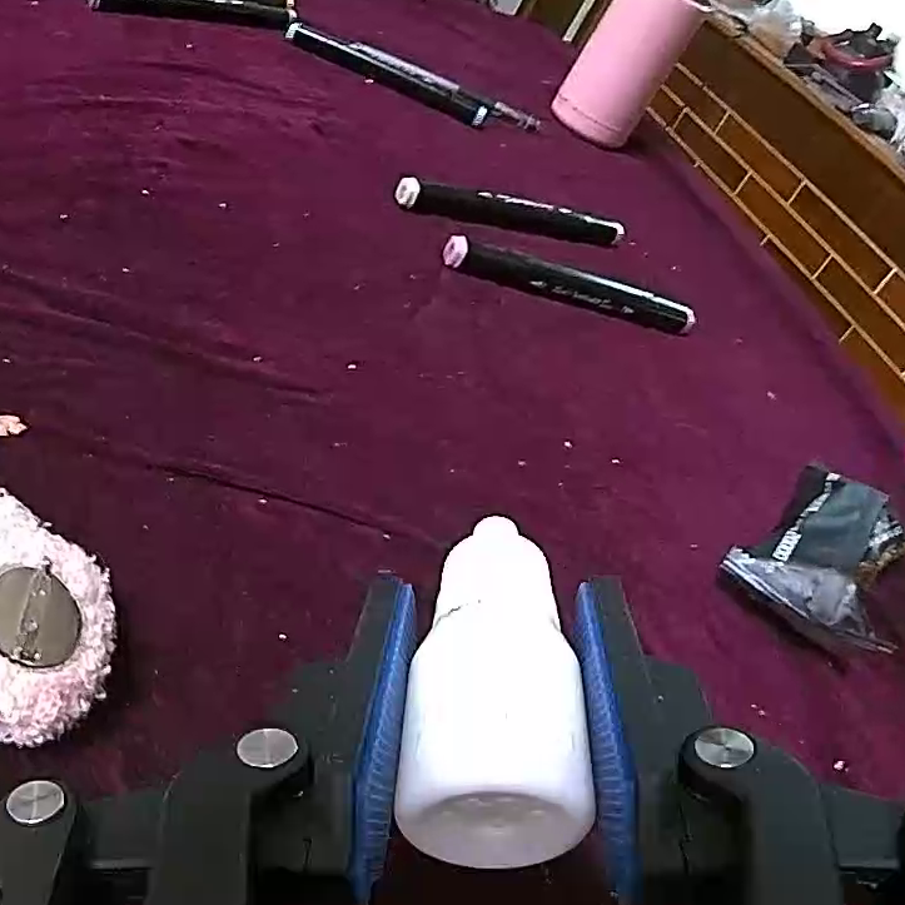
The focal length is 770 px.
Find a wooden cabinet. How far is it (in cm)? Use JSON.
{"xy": [858, 238], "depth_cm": 98.8}
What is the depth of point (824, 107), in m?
1.002
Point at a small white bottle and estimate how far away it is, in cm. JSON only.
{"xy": [495, 724], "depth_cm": 8.1}
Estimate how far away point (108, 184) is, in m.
0.278
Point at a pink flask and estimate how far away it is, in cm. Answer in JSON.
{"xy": [628, 48], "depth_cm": 52.2}
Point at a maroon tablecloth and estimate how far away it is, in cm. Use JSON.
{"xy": [234, 337], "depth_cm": 25.5}
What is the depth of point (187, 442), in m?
0.216
